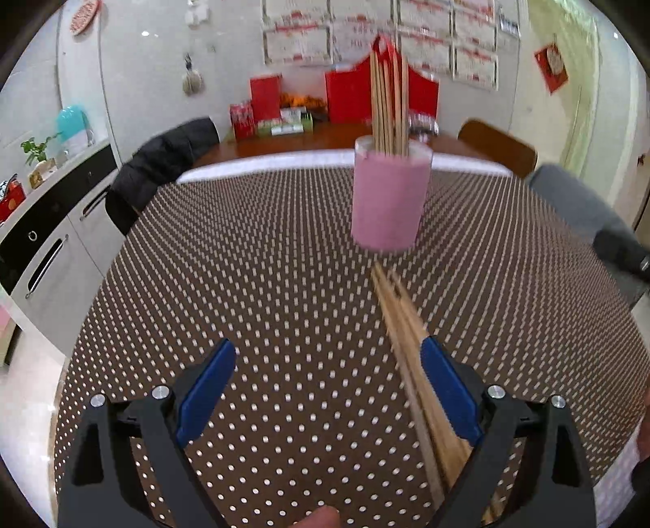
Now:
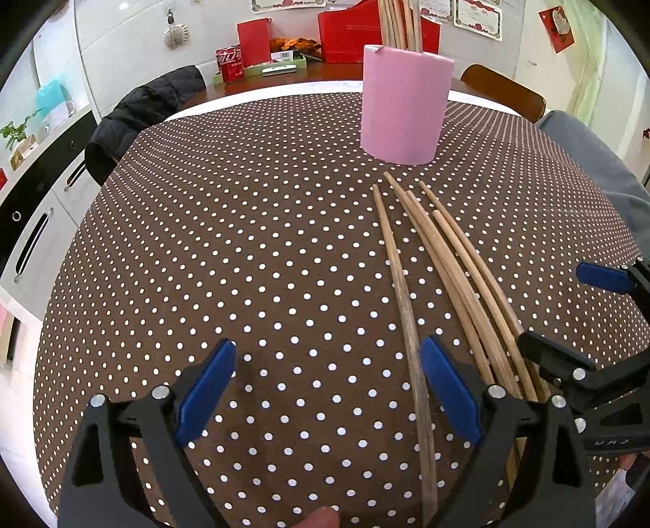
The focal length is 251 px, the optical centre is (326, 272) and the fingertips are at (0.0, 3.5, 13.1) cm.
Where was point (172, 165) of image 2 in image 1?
[190, 233]
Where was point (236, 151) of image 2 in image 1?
[245, 228]
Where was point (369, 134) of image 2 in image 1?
[358, 227]
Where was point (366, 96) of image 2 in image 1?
[356, 192]
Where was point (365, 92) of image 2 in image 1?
[355, 187]
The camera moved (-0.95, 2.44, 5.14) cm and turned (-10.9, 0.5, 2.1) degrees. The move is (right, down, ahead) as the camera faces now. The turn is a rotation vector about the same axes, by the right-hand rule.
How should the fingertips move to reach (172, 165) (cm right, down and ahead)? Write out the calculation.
Same point in image 1: (190, 233)
Lens distortion: too large to triangulate
Depth by eye ≈ 23.6 cm
Right of the camera ≈ -18.2 cm
Down from the camera ≈ -12.7 cm
Offset = (right, down, depth) - fingertips = (-18.2, -12.7, 23.6) - (0.0, 3.5, 13.1) = (-18.2, -16.2, 10.5) cm
Would the fingertips close on that exact spot? no
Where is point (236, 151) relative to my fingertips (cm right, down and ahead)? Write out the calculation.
Same point in image 1: (245, 228)
Lens distortion: too large to triangulate
Depth by eye ≈ 23.8 cm
Right of the camera ≈ -9.9 cm
Down from the camera ≈ -13.1 cm
Offset = (right, down, depth) - fingertips = (-9.9, -13.1, 23.8) - (0.0, 3.5, 13.1) = (-9.9, -16.6, 10.7) cm
Would the fingertips close on that exact spot? no
